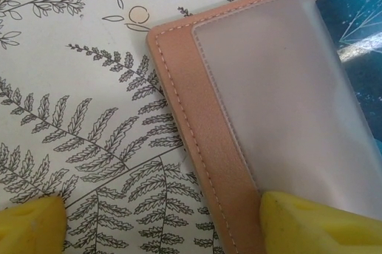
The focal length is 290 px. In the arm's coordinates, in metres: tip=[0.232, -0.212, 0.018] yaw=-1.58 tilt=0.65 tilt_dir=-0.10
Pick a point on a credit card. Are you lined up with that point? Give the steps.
Credit card: at (361, 22)
Spot straight below the gripper: (162, 207)
Gap right in the image ≈ 0.072 m
Gap up in the image ≈ 0.064 m
Image right, in the arm's axes = (cos(yaw), sin(yaw)) = (cos(-1.58), sin(-1.58)) = (-0.009, -1.000)
Image up, in the arm's axes = (-sin(yaw), cos(yaw)) = (1.000, -0.009)
Move = gap right × image right + gap up × image up = 0.072 × (-0.009, -1.000) + 0.064 × (1.000, -0.009) = (0.063, -0.073) m
Target = tip + move = (0.232, -0.212) + (0.063, -0.073) = (0.295, -0.285) m
Length of the move = √(0.063² + (-0.073)²) = 0.096 m
Lined up (within 0.02 m)? 0.096 ≥ 0.02, so no
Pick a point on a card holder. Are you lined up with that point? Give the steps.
Card holder: at (213, 119)
Spot straight below the gripper: (162, 207)
Gap right in the image ≈ 0.018 m
Gap up in the image ≈ 0.029 m
Image right, in the arm's axes = (cos(yaw), sin(yaw)) = (cos(-1.58), sin(-1.58)) = (-0.009, -1.000)
Image up, in the arm's axes = (-sin(yaw), cos(yaw)) = (1.000, -0.009)
Move = gap right × image right + gap up × image up = 0.018 × (-0.009, -1.000) + 0.029 × (1.000, -0.009) = (0.029, -0.018) m
Target = tip + move = (0.232, -0.212) + (0.029, -0.018) = (0.261, -0.230) m
Length of the move = √(0.029² + (-0.018)²) = 0.034 m
Lined up (within 0.02 m)? 0.034 ≥ 0.02, so no
